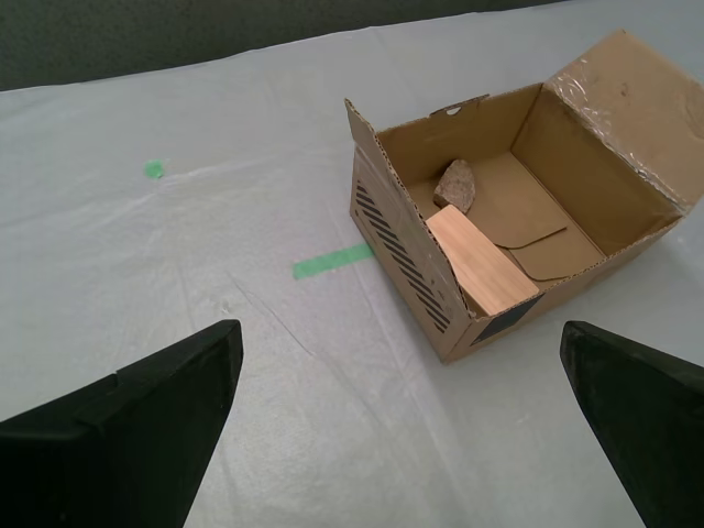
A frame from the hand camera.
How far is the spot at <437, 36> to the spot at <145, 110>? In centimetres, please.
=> approx 43.2 cm
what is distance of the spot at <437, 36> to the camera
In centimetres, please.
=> The camera is 64.9 cm from the spot at <437, 36>.
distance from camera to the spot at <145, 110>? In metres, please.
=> Somewhere near 0.529 m.
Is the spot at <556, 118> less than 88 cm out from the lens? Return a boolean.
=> true
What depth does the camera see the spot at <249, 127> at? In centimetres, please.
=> About 53.1 cm.
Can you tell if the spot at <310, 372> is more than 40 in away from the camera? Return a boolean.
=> false
